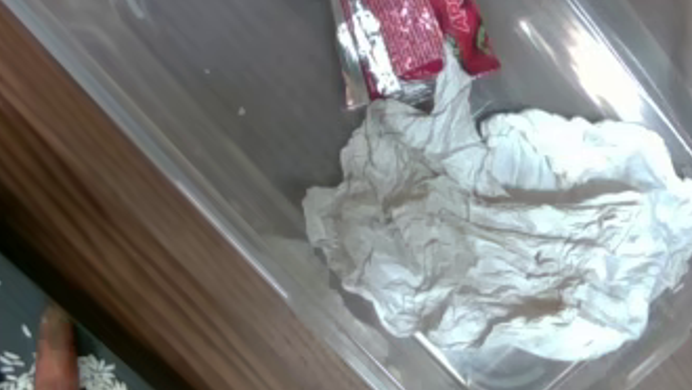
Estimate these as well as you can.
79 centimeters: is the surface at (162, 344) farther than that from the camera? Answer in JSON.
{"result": false}
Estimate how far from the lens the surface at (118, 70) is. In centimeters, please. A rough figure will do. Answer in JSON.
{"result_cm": 31}
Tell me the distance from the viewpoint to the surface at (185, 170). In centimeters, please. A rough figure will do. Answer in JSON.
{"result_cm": 22}
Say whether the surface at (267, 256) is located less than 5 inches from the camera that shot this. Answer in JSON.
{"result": false}
